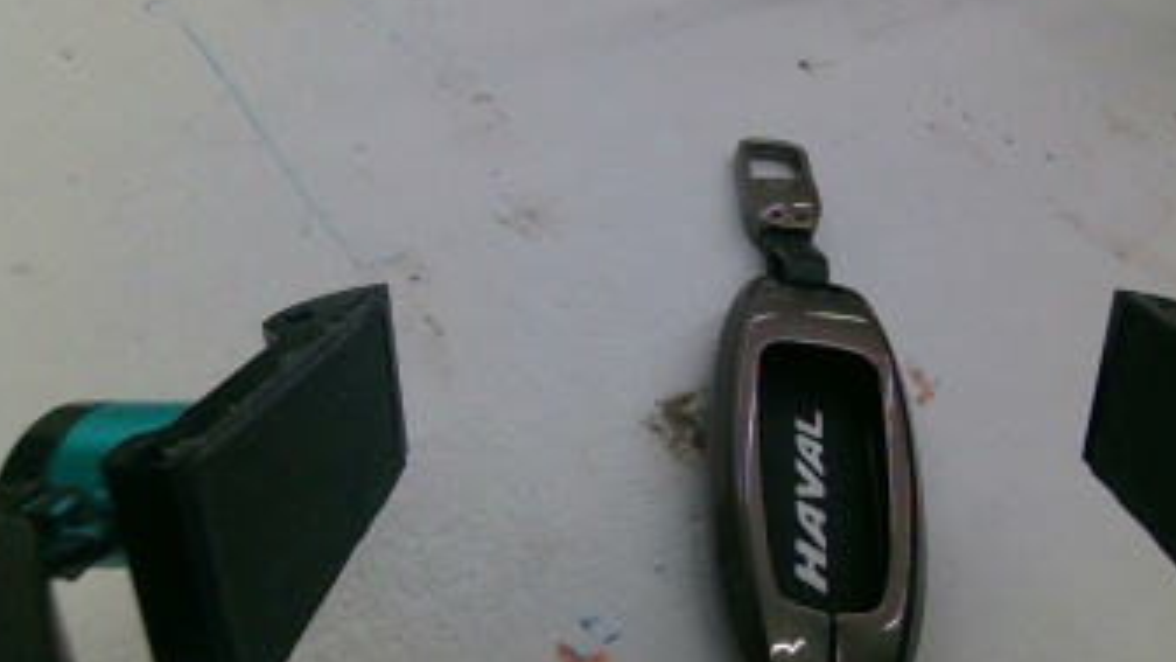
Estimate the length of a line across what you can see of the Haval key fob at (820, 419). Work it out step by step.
Real size: about 4.0 cm
Edge pixels: (713, 427), (905, 413)
Size in the image = sqrt((905 - 713)^2 + (427 - 413)^2) = 193 px
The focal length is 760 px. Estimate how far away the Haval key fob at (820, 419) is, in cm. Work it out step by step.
Depth = focal length * real size / size in the image = 760 * 4.0 / 193 = 15.8 cm
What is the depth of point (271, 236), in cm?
18.8
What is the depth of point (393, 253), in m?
0.190
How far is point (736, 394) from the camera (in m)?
0.155
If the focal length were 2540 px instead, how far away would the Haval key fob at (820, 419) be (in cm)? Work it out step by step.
Depth = focal length * real size / size in the image = 2540 * 4.0 / 193 = 52.6 cm
